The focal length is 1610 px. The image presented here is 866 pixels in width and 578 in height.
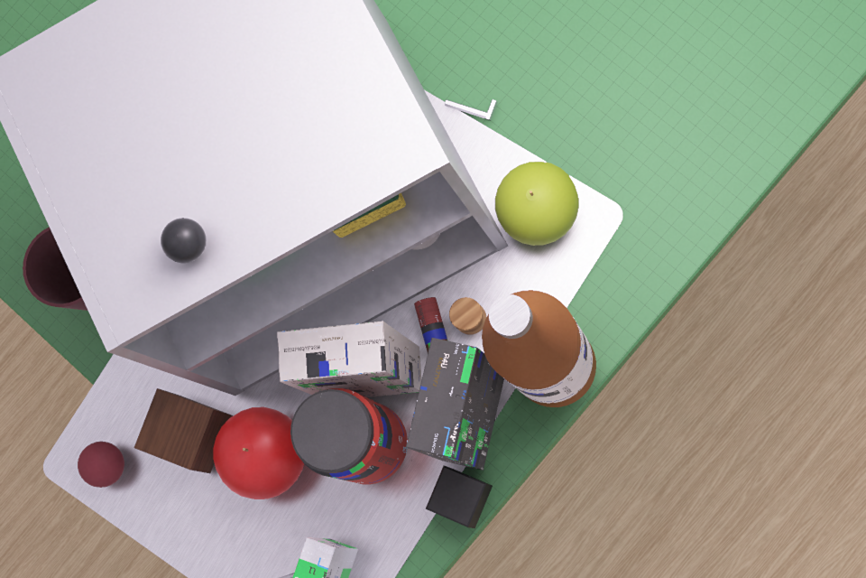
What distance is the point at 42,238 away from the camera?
4.811 ft

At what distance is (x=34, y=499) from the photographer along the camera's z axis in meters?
2.529

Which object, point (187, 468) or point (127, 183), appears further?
point (187, 468)

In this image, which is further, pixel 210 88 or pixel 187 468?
pixel 187 468

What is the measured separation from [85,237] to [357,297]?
13.30 inches

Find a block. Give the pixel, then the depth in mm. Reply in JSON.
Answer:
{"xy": [458, 497], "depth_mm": 1412}

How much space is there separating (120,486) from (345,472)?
0.280 meters

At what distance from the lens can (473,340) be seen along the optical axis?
1.476m

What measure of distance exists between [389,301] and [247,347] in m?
0.141

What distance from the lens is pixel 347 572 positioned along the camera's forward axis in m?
1.450

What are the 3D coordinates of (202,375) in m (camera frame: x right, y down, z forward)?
(-0.199, 0.075, 1.391)

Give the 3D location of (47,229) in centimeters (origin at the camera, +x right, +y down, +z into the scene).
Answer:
(-35.0, -5.4, 146.0)

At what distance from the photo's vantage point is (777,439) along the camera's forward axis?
7.668ft

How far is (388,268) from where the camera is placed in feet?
4.895

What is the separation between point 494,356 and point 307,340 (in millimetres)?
171

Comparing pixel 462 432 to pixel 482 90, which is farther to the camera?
pixel 482 90

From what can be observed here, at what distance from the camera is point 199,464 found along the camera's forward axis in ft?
4.803

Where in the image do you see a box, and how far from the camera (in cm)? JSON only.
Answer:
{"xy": [350, 359], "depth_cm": 132.9}

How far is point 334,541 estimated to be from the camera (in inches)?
57.10
